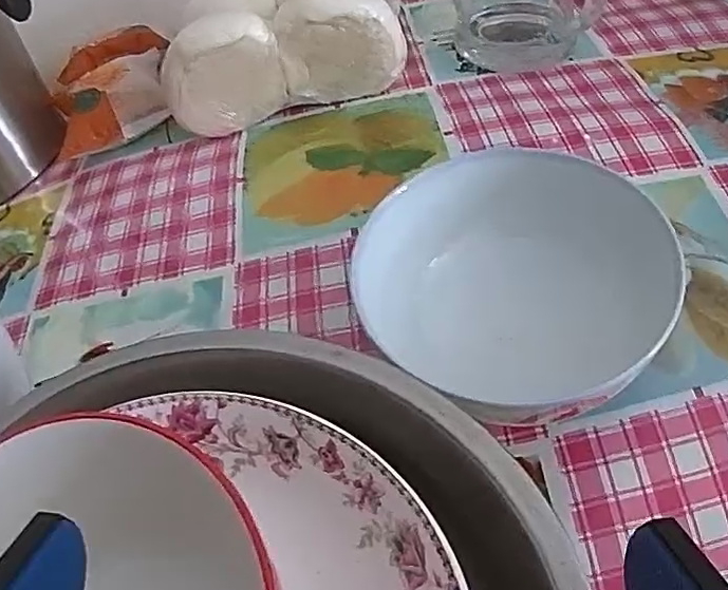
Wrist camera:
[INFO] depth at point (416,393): 17.8 centimeters.
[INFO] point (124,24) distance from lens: 53.9 centimeters.
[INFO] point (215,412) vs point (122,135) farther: Point (122,135).
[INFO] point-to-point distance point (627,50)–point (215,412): 35.4 centimeters.
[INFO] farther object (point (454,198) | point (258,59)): Point (258,59).
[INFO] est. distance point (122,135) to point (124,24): 20.8 centimeters.
